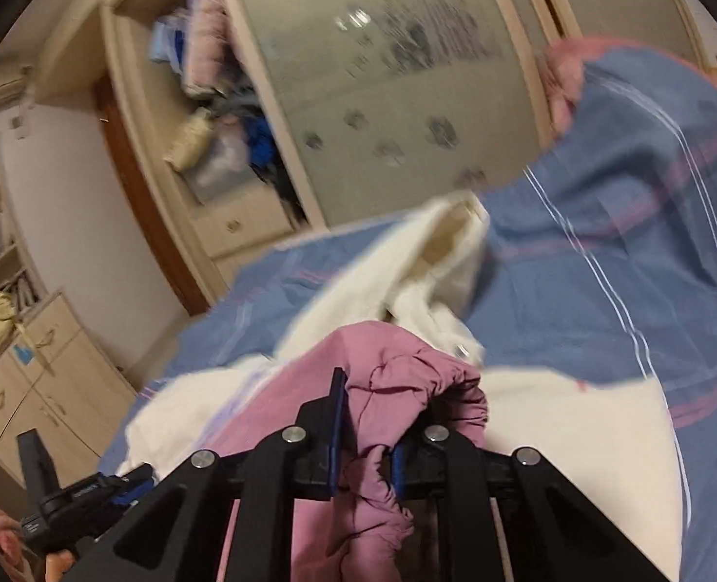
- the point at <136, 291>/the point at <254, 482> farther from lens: point at <136, 291>
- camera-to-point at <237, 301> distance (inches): 26
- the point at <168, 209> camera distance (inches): 41
